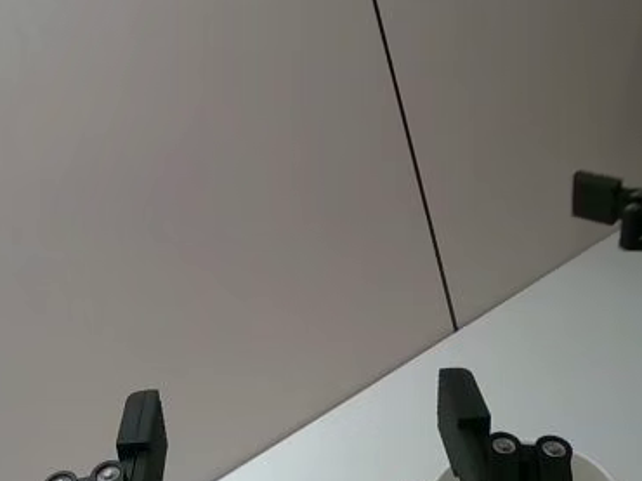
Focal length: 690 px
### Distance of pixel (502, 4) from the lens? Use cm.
61.9

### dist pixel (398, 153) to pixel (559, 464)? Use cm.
44.8

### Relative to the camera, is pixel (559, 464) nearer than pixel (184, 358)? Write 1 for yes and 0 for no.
1

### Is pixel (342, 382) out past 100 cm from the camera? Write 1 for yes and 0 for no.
0

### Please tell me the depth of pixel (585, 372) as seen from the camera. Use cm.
56.7

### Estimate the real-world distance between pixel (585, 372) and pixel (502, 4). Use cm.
32.6

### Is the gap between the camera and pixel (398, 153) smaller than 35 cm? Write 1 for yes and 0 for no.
0

